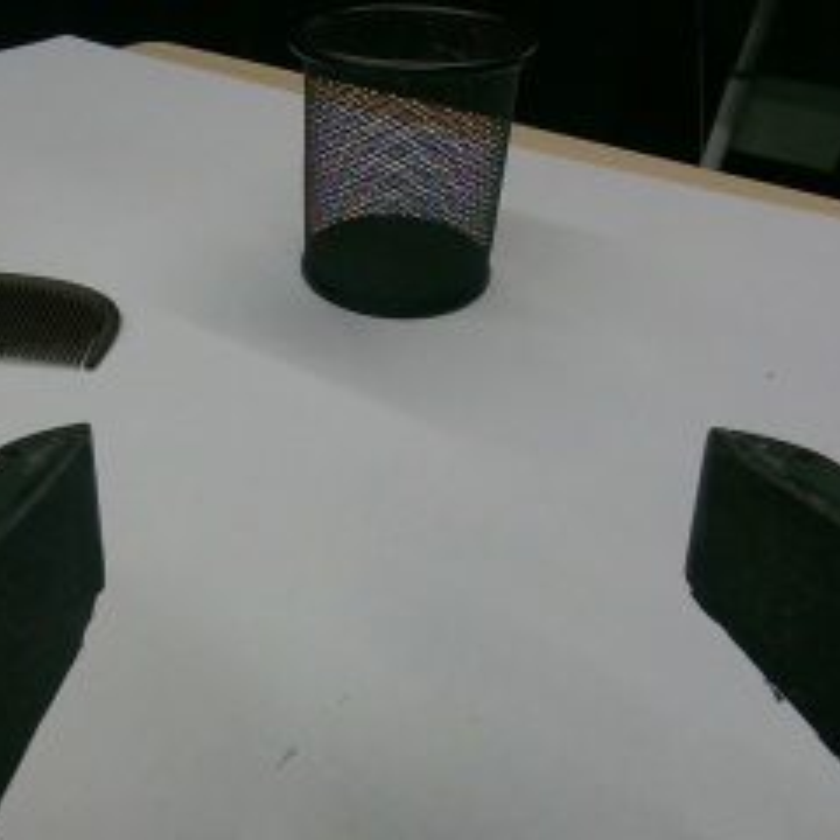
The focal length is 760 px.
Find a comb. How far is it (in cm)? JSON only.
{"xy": [15, 316], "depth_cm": 29.8}
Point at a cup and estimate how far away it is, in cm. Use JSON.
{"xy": [407, 64], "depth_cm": 24.3}
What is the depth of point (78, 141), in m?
0.452
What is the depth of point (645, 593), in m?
0.210
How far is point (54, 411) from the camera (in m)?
0.264
